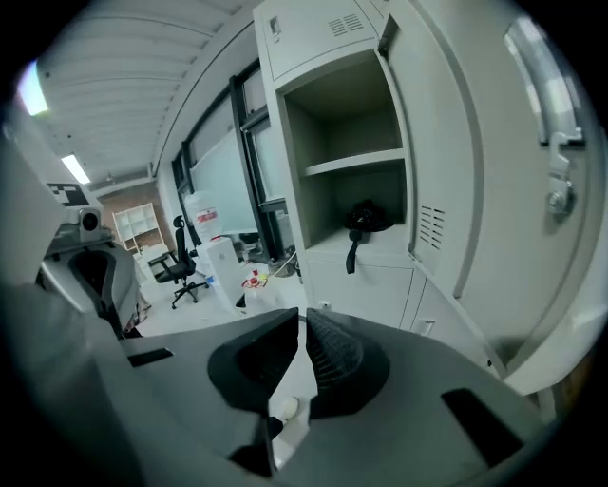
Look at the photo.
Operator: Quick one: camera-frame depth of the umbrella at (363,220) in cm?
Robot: 40.3
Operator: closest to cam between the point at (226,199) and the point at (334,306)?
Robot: point at (334,306)
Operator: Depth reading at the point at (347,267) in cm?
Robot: 28.7
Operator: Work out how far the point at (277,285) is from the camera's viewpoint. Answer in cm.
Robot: 130.0
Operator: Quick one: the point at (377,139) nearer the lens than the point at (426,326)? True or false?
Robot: false
